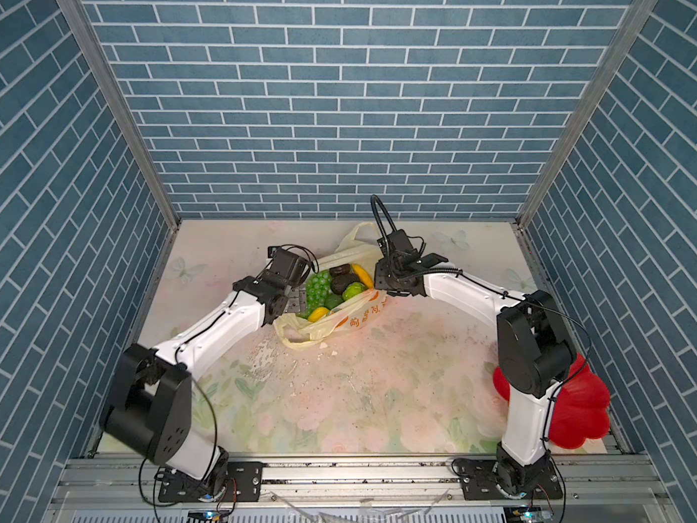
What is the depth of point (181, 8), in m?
0.789
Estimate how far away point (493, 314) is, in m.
0.546
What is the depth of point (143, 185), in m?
1.100
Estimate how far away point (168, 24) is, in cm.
81.3
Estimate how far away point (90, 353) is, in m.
0.845
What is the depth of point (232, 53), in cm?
85.7
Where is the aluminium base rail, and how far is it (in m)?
(326, 498), 0.745 m
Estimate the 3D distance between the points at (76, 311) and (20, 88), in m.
0.444
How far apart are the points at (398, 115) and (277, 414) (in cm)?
80.9
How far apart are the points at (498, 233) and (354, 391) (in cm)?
72.6
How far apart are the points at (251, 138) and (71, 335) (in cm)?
64.7
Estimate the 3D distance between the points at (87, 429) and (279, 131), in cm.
86.7
